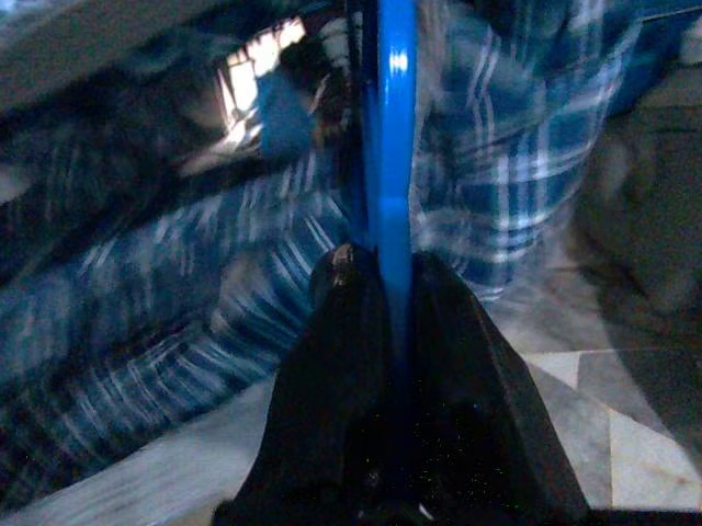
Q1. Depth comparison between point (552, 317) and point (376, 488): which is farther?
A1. point (552, 317)

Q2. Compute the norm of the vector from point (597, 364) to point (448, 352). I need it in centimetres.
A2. 103.4 cm

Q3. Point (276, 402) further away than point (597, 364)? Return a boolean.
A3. false

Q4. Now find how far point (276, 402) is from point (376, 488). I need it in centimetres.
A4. 1.9 cm

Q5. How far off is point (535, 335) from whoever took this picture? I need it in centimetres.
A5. 103.6 cm

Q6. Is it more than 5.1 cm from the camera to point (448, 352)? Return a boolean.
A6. true

